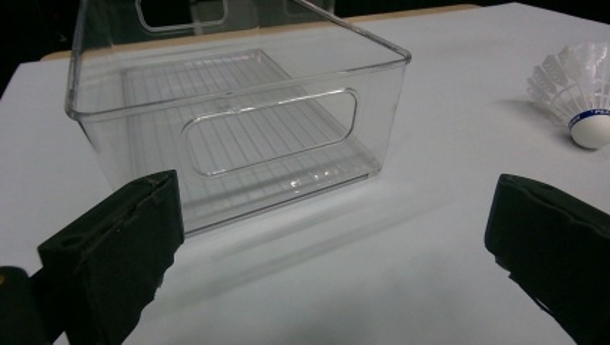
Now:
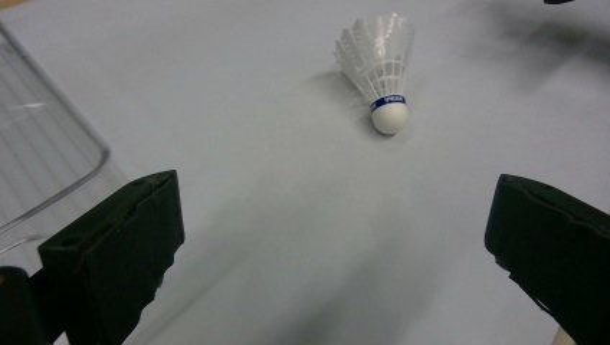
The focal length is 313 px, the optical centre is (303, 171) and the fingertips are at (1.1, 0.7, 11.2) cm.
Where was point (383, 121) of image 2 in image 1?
[586, 133]
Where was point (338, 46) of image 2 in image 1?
[538, 70]
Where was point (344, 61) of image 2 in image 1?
[542, 82]
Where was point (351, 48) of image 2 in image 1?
[555, 70]
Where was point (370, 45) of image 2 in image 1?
[578, 66]
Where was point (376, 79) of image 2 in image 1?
[582, 96]
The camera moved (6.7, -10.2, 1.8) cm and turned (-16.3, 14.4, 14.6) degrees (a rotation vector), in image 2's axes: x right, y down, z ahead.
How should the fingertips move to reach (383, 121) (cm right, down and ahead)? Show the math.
Match in image 1: (586, 133)
Lens distortion: small
Without the rotation = (586, 133) rotated by (16.3, -14.4, -14.6) degrees = (461, -6)
Shift in y = -6 - 121 = -127 px
Pixels from centre = -6 - 171 = -177 px
Depth = (focal length · move down - pixels from centre · move ahead) / shift = (313 · (-10.2) - (-177) · 1.8) / (-127) = (-3192.6 - (-318.6)) / (-127) = -2874 / (-127) = 22.6 cm
Right of the camera = (x - centre x) · depth / focal length = (383 - 303) · 22.6 / 313 = 5.8 cm
Down from the camera = (y - centre y) · depth / focal length = (121 - 171) · 22.6 / 313 = -3.6 cm
Offset = (right, down, depth) - fingertips = (5.8, -3.6, 22.6) - (1.1, 0.7, 11.2) = (4.7, -4.3, 11.4) cm
Is that point where the fingertips would close? no
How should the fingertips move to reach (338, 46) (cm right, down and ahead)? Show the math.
Match in image 1: (538, 70)
Lens distortion: small
Without the rotation = (538, 70) rotated by (16.3, -14.4, -14.6) degrees = (416, -68)
Shift in y = -68 - 46 = -114 px
Pixels from centre = -68 - 171 = -239 px
Depth = (focal length · move down - pixels from centre · move ahead) / shift = (313 · (-10.2) - (-239) · 1.8) / (-114) = (-3192.6 - (-430.2)) / (-114) = -2762.4 / (-114) = 24.2 cm
Right of the camera = (x - centre x) · depth / focal length = (338 - 303) · 24.2 / 313 = 2.7 cm
Down from the camera = (y - centre y) · depth / focal length = (46 - 171) · 24.2 / 313 = -9.7 cm
Offset = (right, down, depth) - fingertips = (2.7, -9.7, 24.2) - (1.1, 0.7, 11.2) = (1.6, -10.4, 13.0) cm
Is that point where the fingertips would close? no
